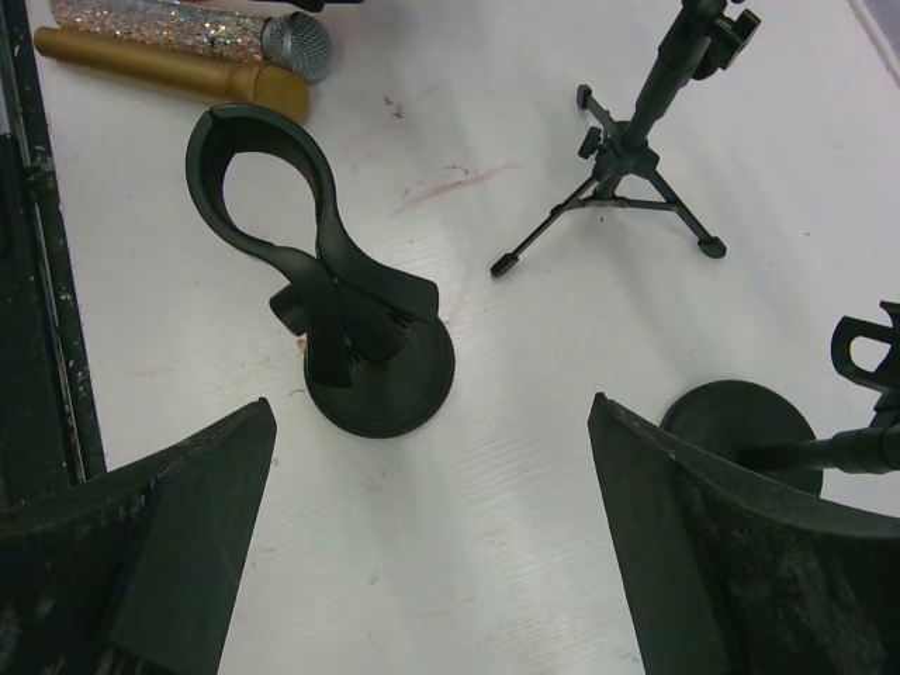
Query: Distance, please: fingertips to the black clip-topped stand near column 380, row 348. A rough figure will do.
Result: Distance from the fingertips to the black clip-topped stand near column 380, row 348: 5 cm.
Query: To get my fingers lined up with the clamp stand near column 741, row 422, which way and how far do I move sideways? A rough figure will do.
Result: Centering the tool tip on the clamp stand near column 741, row 422 calls for a sideways translation of 21 cm right.
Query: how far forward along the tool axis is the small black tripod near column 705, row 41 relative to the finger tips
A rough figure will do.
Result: Projected onto the approach axis, the distance from the fingertips to the small black tripod near column 705, row 41 comes to 20 cm.
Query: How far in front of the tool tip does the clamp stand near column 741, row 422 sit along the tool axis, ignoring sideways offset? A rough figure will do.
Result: The forward offset of the clamp stand near column 741, row 422 from the gripper's fingertips along the tool axis is 12 cm.
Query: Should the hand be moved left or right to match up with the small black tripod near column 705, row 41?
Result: In the photo, the small black tripod near column 705, row 41 is found to the right of the gripper.
